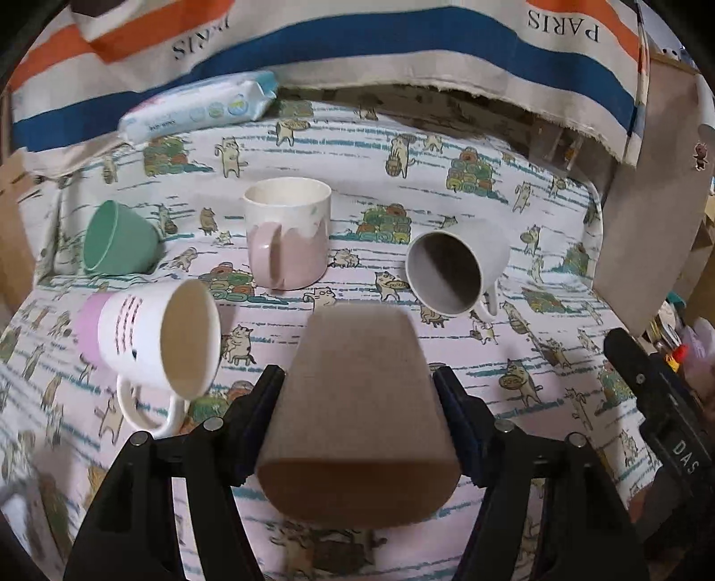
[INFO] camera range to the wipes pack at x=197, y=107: 8 in.
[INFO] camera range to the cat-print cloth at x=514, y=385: 8 in.
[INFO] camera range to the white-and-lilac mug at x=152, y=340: 5 in.
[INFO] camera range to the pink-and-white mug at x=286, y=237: 9 in.
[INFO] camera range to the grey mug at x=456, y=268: 12 in.
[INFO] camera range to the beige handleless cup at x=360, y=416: 3 in.
